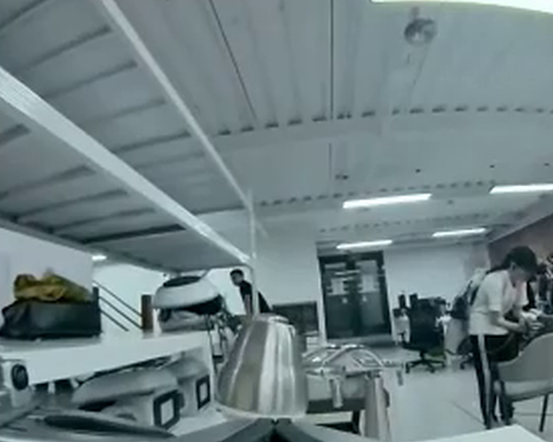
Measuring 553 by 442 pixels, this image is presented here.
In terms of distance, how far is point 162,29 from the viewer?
6.017 ft

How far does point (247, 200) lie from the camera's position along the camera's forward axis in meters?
2.106

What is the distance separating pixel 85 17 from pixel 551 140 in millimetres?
4771

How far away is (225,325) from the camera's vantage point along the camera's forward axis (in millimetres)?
1280

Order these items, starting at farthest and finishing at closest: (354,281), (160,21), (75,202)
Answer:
1. (354,281)
2. (160,21)
3. (75,202)

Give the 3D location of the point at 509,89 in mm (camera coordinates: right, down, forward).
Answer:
(2212, -1327, 2440)

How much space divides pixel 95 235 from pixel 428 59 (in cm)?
261.0

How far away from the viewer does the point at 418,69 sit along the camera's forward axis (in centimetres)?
231.3

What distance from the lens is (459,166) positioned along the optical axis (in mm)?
3974

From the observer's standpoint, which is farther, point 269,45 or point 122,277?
point 122,277

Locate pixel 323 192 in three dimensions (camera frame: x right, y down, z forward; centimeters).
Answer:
(72.3, -43.9, 463.6)

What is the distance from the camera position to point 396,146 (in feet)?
11.335

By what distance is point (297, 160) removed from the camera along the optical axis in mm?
3673

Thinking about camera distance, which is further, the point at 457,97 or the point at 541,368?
the point at 457,97

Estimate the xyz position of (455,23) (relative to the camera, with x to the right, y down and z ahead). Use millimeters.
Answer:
(1250, -1447, 1836)

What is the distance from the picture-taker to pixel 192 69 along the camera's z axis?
2.228 meters

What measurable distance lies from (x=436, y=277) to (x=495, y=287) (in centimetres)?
331.5

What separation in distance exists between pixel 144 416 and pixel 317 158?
3276 millimetres

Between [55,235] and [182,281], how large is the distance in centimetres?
57.8

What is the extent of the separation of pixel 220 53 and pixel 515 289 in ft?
8.835

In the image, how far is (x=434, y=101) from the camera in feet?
8.879

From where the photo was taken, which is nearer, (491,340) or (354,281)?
(491,340)

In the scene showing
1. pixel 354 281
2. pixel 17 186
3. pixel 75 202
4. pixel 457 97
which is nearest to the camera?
pixel 17 186
